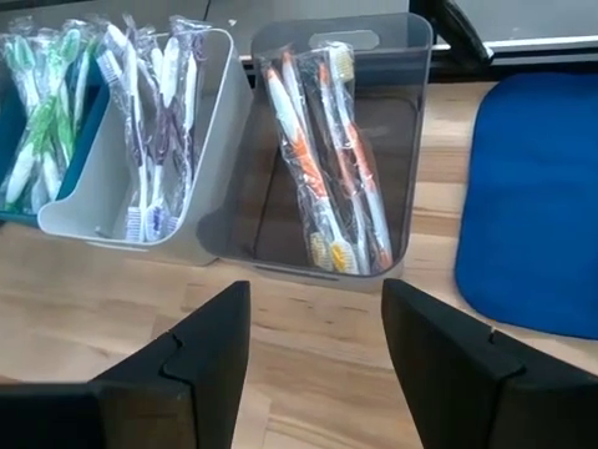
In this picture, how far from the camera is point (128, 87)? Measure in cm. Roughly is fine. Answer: Approx. 35 centimetres.
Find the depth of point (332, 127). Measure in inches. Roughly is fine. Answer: Approx. 12 inches.
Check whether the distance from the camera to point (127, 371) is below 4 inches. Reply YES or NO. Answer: YES.
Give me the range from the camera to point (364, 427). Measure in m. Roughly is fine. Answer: Approx. 0.27 metres.
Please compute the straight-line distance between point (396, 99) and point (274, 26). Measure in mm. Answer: Approx. 121 millimetres.
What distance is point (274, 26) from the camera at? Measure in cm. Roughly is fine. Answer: Approx. 32 centimetres.
